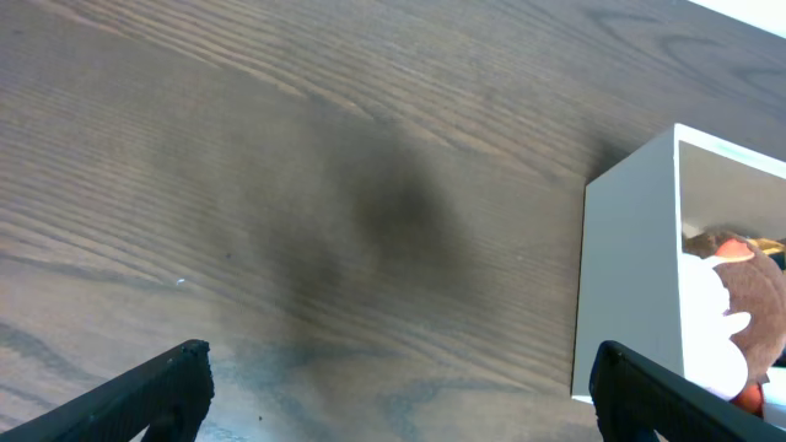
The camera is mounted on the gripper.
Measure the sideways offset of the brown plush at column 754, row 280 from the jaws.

Right: 23.0 cm.

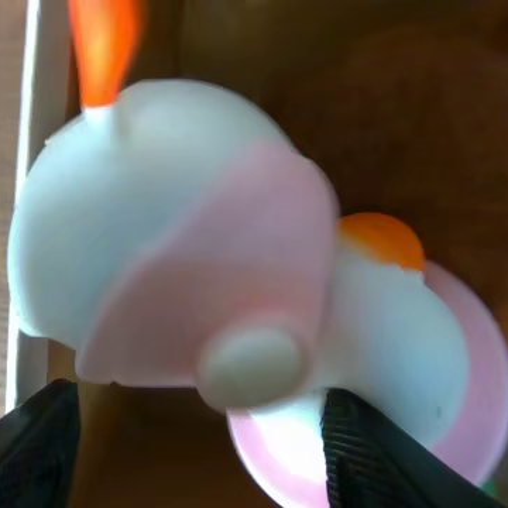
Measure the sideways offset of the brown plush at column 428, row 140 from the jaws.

Right: 7.6 cm.

